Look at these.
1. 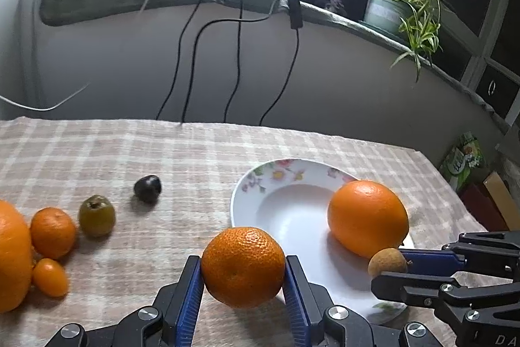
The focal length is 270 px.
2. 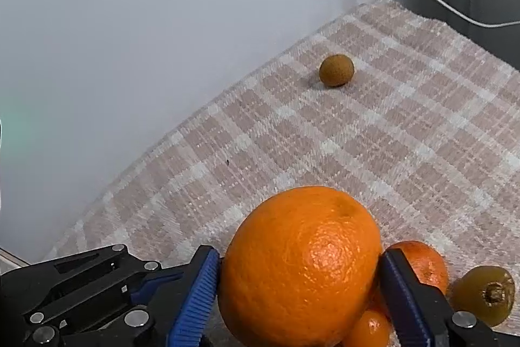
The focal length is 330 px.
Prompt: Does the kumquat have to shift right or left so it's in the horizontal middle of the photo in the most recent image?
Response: Left

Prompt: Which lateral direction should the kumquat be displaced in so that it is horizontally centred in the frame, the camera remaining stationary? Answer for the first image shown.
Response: Right

